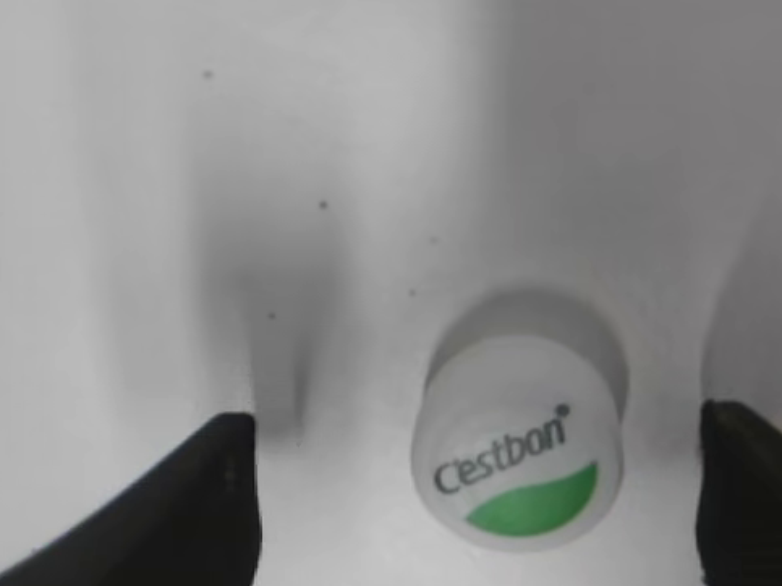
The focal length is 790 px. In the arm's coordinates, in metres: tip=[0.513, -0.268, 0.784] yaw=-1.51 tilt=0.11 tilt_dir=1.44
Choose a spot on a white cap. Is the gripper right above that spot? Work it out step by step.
White cap: pixel (523, 441)
Where the gripper would land: (478, 472)
Offset right in the picture ≈ 0.007 m
Offset up in the picture ≈ 0.009 m
Picture right, in the arm's axes = (cos(yaw), sin(yaw)) = (cos(-1.51), sin(-1.51)) = (0.061, -0.998)
Picture up, in the arm's axes = (-sin(yaw), cos(yaw)) = (0.998, 0.061)
Move = offset right * picture right + offset up * picture up = 0.007 * (0.061, -0.998) + 0.009 * (0.998, 0.061) = (0.009, -0.006) m
Goal = tip + move = (0.513, -0.268) + (0.009, -0.006) = (0.522, -0.274) m
Distance to move = sqrt(0.009^2 + (-0.006)^2) = 0.011 m
Lined up (within 0.02 m)? 0.011 < 0.02, so yes
